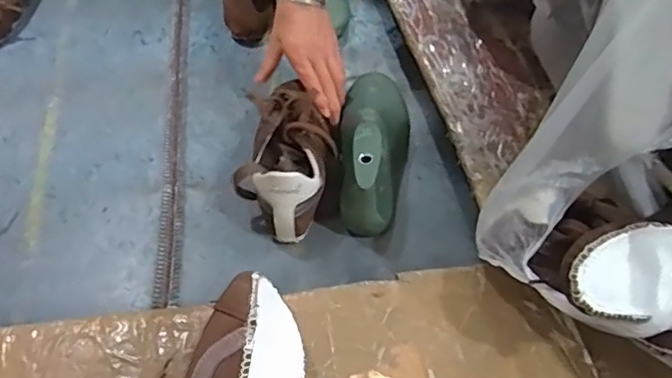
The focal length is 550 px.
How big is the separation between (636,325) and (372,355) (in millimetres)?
201

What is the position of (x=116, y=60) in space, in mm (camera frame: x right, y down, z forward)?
(-313, -183, 784)

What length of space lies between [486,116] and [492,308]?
0.272 metres

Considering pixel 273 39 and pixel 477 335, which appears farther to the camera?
pixel 273 39

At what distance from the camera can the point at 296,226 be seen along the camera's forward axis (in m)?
0.574

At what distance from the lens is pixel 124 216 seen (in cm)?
61.4

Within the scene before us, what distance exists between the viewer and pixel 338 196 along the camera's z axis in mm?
614

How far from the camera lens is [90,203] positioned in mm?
620

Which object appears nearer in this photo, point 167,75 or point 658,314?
point 658,314

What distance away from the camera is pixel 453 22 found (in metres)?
0.807

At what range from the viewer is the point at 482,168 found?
2.056ft

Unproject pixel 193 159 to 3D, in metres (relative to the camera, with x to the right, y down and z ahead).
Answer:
(-0.173, -0.035, 0.665)

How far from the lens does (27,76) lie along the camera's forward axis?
0.751 m

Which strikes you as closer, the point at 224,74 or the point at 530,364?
the point at 530,364

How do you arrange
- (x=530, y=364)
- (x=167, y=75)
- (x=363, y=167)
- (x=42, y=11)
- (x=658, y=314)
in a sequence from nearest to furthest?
(x=658, y=314)
(x=530, y=364)
(x=363, y=167)
(x=167, y=75)
(x=42, y=11)

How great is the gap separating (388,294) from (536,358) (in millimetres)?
136

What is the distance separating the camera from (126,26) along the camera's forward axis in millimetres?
830

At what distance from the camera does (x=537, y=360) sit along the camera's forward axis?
1.543 feet

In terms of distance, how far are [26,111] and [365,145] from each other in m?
0.458

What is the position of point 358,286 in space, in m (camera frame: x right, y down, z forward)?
(0.021, 0.090, 0.505)

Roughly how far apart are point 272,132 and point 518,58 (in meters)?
0.374

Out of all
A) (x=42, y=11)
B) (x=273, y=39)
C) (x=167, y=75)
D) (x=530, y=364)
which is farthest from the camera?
(x=42, y=11)

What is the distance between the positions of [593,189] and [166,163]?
1.535 ft
